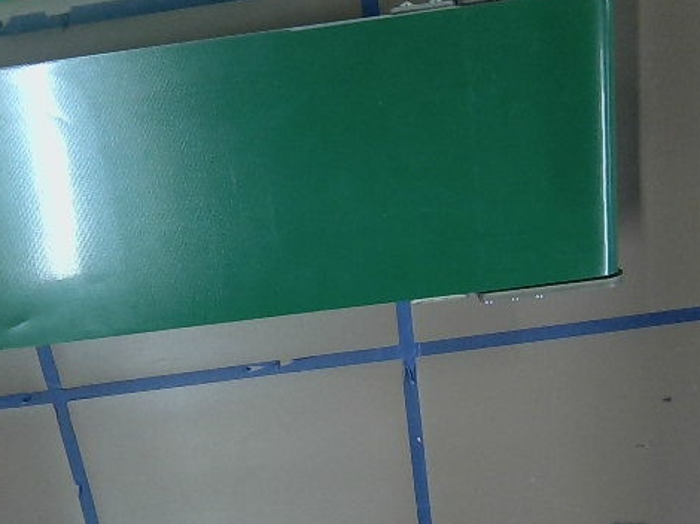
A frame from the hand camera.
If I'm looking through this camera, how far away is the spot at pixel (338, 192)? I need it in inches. about 14.5 in
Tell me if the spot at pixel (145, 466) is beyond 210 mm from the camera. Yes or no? yes
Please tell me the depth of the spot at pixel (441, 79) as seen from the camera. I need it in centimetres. about 35.4 cm
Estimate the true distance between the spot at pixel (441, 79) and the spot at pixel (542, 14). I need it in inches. about 2.3 in
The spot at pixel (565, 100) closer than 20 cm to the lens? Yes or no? no
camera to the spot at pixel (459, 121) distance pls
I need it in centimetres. about 35.9 cm
